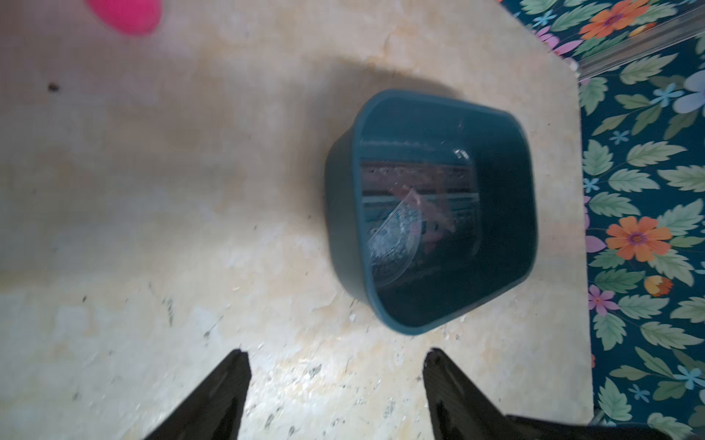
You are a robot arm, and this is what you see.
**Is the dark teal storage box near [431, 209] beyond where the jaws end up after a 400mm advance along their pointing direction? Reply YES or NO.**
NO

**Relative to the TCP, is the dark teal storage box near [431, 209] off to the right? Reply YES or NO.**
YES

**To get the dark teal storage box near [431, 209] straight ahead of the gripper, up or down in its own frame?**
down

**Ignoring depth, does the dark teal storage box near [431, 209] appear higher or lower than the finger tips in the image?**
higher

